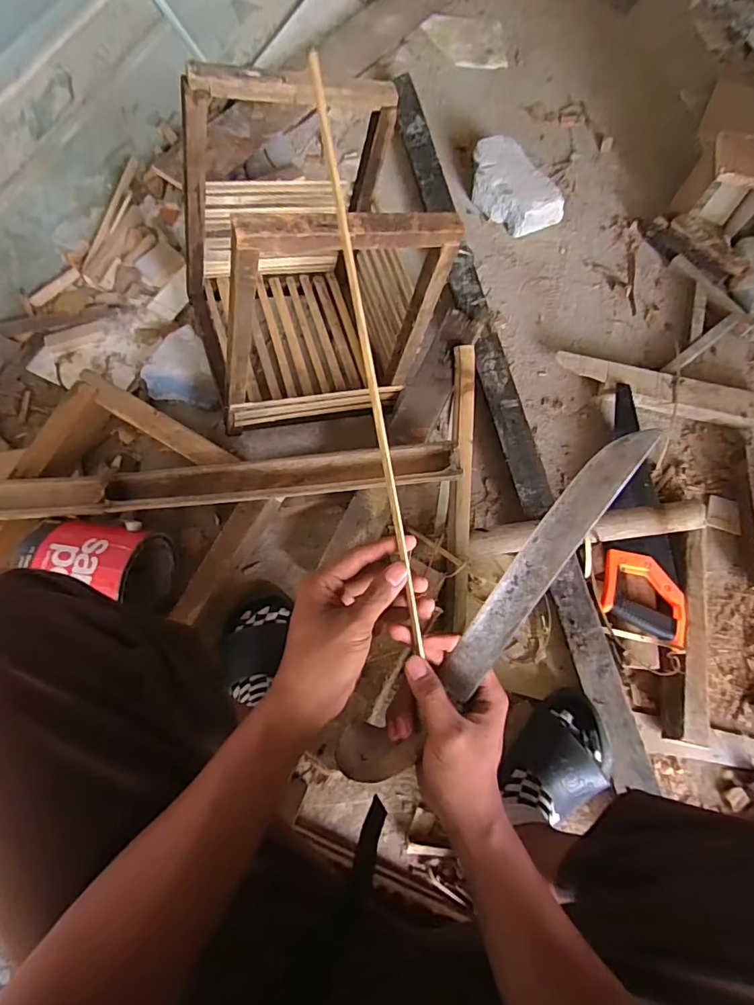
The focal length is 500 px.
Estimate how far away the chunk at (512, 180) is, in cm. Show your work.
Edges: (479, 139), (558, 224)
True span: about 23.7 cm
Span in the image = sqrt((558 - 479)^2 + (224 - 139)^2) = 116 px
Distance = focal length * true span / span in the image = 500 * 23.7 / 116 = 102.2 cm
